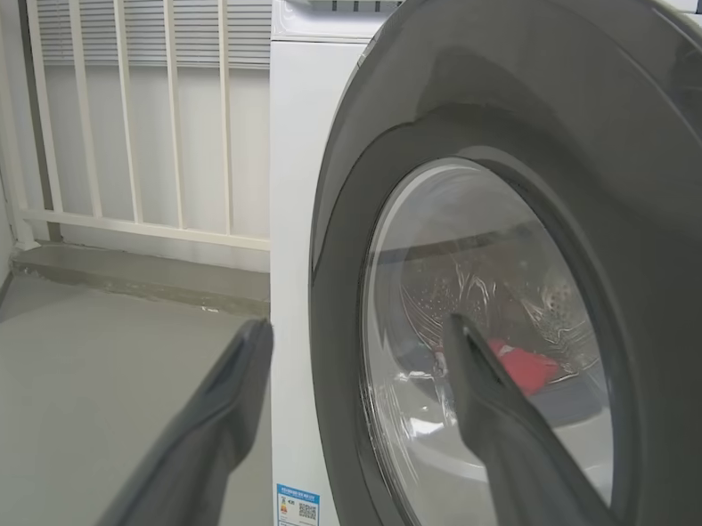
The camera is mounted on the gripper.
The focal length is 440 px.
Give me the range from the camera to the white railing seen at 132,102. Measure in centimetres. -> 149.7
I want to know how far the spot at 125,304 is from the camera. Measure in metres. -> 1.527
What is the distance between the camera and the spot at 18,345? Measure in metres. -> 1.238
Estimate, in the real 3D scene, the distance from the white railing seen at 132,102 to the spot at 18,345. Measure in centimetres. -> 83.6
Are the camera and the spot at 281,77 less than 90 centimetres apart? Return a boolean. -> True
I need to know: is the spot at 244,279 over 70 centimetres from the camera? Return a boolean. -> True
